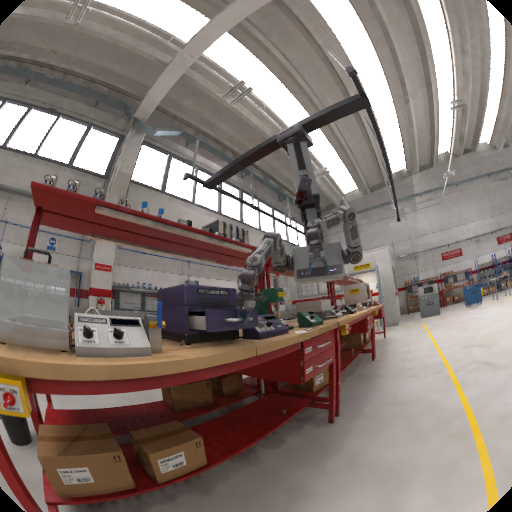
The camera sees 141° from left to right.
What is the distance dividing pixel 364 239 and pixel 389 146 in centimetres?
547.8

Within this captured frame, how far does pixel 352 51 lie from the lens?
3807 millimetres

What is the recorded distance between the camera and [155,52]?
122.14 inches

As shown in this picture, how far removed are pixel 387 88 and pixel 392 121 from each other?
1.95 metres

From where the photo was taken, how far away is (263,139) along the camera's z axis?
290.33 inches

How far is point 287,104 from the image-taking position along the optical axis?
6109 mm

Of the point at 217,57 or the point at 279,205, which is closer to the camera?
the point at 217,57

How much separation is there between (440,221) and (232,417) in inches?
493.38

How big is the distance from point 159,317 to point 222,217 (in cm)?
636.3

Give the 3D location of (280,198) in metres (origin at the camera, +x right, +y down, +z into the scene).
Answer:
(1.240, -2.910, 10.204)

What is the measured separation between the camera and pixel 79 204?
777 mm

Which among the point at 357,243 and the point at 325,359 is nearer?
the point at 357,243

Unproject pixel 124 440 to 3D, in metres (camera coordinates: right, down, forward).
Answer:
(-0.985, 1.381, 0.885)

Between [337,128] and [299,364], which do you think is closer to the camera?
[299,364]

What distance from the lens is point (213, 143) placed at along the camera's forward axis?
7.14m

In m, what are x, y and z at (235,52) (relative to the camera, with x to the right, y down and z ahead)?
(-0.605, -6.003, 4.014)

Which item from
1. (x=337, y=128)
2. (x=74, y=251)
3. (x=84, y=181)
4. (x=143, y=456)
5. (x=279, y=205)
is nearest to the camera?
(x=143, y=456)

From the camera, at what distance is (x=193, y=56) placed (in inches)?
106.57

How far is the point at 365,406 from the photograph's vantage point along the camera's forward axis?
55.10 inches

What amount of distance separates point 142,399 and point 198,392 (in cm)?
97.5

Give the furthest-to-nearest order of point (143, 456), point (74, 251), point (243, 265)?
point (74, 251) → point (243, 265) → point (143, 456)

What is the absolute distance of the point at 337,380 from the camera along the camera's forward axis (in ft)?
4.76

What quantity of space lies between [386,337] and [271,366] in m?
4.78
